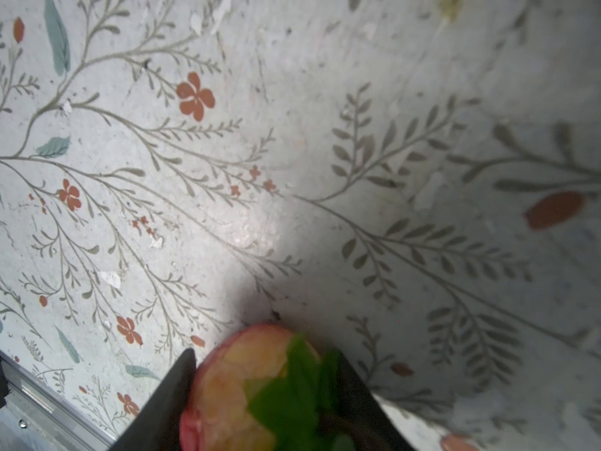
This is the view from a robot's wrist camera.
Query: the depth at point (298, 107)? I need it in meters.
Result: Around 0.074m.
Query: Can you estimate how far point (313, 367) is from point (248, 177)? I need it in meters.
Result: About 0.062m.
Query: Distance from point (319, 326) to point (91, 54)? I need it in meters.
Result: Close to 0.129m.
Query: Quick one: depth of point (313, 367)? I need it in meters.
Result: About 0.084m from the camera.
